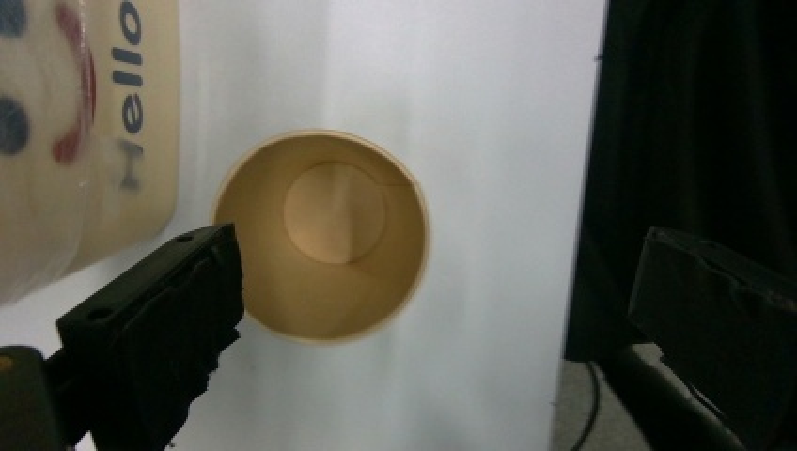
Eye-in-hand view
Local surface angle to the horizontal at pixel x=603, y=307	23 deg
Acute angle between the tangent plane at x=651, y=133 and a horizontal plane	64 deg
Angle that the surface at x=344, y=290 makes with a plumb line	6 deg
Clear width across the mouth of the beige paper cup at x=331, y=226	69 mm
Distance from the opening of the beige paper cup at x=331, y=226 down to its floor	78 mm
